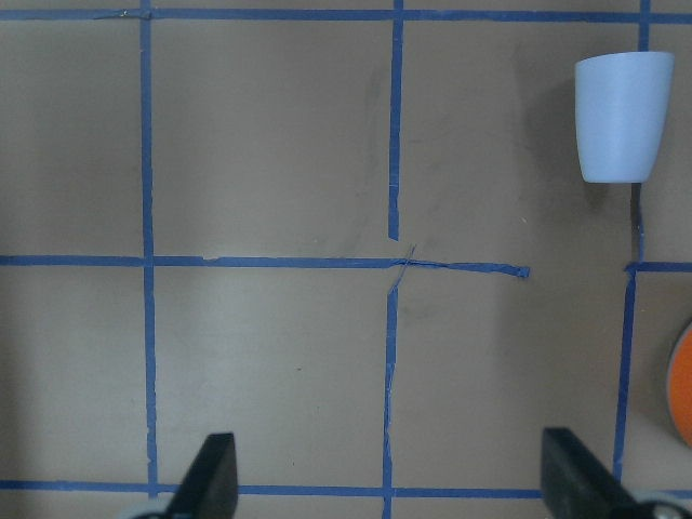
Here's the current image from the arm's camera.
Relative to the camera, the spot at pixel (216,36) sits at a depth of 47.7 cm.
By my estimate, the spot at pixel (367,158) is 48.8 cm from the camera.
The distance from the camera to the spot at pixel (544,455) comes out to 14.4 cm.
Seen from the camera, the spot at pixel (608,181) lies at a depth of 44.1 cm.
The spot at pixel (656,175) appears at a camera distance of 49.1 cm.
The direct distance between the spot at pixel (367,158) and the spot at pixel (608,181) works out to 21.8 cm.
